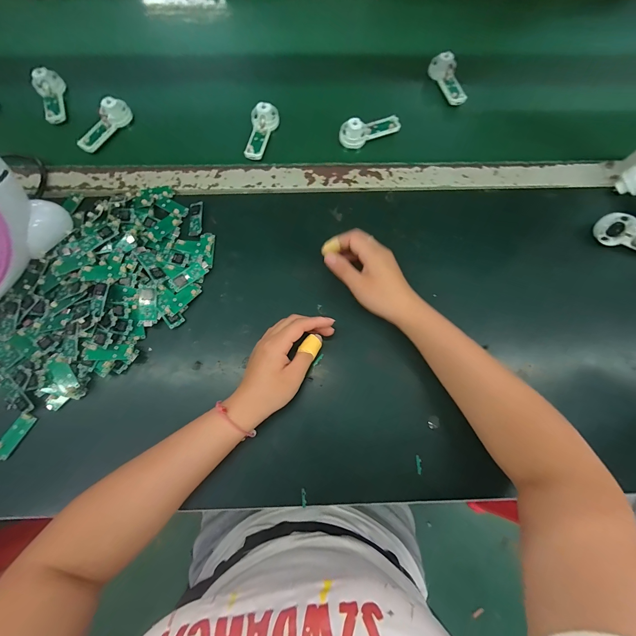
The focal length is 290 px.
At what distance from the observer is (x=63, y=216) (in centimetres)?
38.7

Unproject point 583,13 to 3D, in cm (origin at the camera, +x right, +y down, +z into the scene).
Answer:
(50.5, -58.0, 56.0)

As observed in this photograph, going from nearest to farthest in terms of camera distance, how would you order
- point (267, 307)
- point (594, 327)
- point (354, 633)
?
point (354, 633) < point (267, 307) < point (594, 327)

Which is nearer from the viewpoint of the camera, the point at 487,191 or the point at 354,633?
the point at 354,633

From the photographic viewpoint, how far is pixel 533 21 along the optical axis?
1.843 ft

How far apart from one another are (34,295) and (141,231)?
0.145 m

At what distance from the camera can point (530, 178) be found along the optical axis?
43.4cm

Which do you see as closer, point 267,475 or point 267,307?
point 267,475

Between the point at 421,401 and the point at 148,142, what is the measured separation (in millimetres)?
563

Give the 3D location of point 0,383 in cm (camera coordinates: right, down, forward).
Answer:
(-35.7, 7.3, 33.1)

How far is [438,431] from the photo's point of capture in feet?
1.103

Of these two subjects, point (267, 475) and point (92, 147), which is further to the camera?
point (92, 147)

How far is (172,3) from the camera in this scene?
0.520 m

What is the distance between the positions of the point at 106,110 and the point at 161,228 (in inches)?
8.34

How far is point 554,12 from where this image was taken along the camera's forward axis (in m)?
0.553

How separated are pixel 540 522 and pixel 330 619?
181mm

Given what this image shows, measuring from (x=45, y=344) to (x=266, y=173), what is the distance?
0.353m

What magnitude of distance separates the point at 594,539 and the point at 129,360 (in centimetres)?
45.1

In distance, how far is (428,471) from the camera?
12.87 inches

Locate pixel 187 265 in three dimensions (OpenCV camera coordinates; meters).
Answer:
(-0.168, -0.068, 0.380)

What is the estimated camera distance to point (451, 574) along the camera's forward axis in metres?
0.871

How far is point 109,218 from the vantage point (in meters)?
0.367

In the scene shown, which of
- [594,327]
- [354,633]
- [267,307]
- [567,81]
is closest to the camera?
[354,633]
